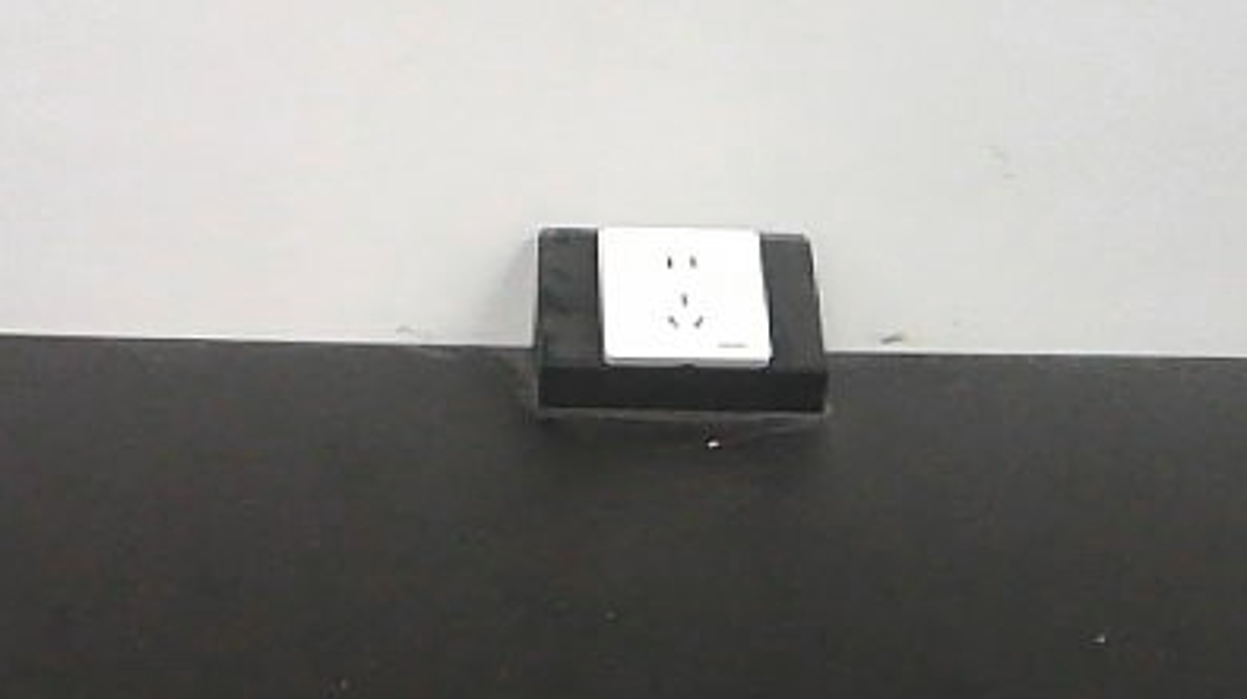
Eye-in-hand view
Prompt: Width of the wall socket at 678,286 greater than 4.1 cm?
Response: yes

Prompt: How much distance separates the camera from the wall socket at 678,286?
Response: 0.805 m

